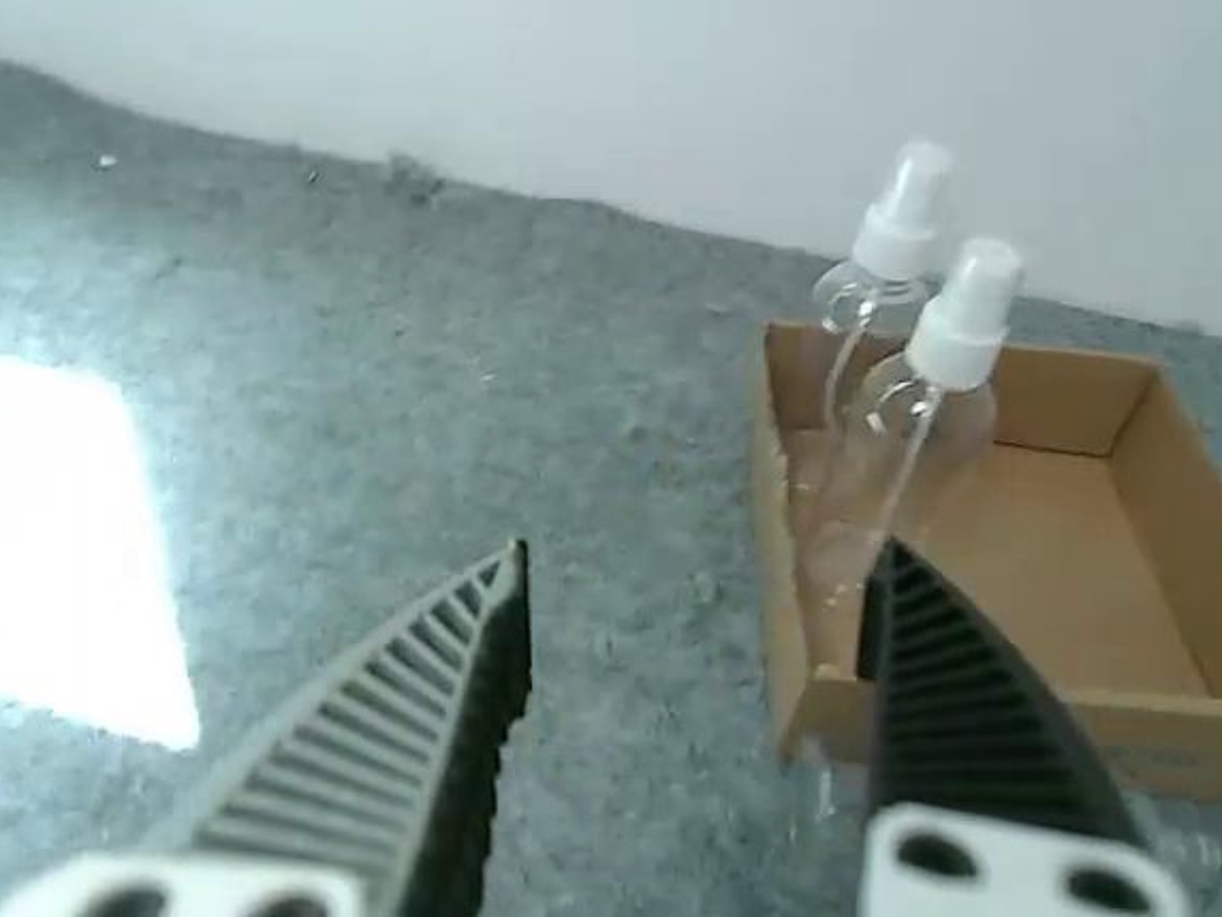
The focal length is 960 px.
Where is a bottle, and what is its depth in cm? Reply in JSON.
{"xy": [921, 409], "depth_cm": 28.9}
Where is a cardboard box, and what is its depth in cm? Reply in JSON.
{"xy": [1097, 537], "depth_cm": 38.4}
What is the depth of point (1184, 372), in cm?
47.7
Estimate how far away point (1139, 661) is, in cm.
34.4
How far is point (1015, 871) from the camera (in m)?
0.070
